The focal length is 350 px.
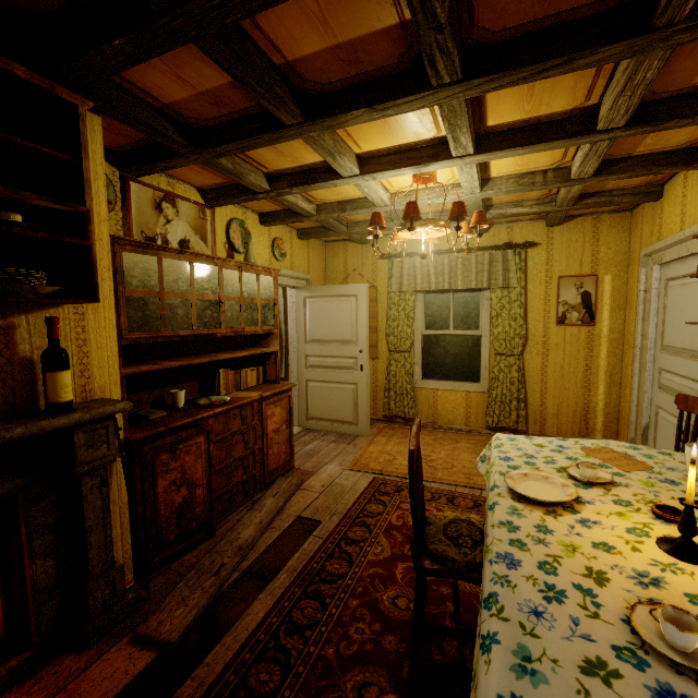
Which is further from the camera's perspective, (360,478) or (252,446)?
(360,478)

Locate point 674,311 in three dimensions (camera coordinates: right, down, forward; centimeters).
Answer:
(296, -34, 317)

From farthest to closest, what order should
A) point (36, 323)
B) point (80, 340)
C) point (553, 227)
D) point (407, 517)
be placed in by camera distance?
1. point (553, 227)
2. point (407, 517)
3. point (80, 340)
4. point (36, 323)

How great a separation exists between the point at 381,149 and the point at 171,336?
6.80 feet

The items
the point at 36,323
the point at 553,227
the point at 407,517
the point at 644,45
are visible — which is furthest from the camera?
the point at 553,227

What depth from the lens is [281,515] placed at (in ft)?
9.80

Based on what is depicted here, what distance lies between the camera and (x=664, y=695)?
2.45 ft

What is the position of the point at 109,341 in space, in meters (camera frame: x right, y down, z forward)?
(-1.41, -0.04, 2.06)

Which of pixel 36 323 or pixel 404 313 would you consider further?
pixel 404 313

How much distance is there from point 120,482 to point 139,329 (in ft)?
3.17

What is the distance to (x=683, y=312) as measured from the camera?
119 inches

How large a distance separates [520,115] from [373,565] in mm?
3061

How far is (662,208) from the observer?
3.35 meters

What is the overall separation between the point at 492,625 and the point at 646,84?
244cm

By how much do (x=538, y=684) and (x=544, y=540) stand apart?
1.88 ft

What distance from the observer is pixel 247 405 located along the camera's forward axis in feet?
10.4

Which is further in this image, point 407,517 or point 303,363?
point 303,363

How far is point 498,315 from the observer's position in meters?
4.69

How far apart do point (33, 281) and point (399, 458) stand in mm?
3624

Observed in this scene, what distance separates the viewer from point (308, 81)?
6.04ft

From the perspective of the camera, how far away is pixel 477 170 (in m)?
2.74

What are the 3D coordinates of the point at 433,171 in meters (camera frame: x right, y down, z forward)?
(0.72, -1.50, 2.95)

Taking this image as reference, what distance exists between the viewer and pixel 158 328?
2457 millimetres
